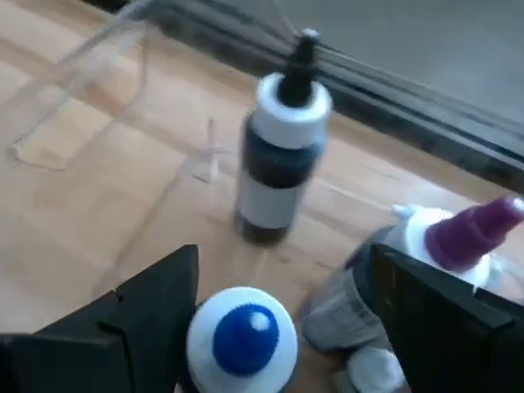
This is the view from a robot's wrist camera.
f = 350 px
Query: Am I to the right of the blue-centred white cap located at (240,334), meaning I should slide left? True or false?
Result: True
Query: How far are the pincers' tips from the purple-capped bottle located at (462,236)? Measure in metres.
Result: 0.055 meters
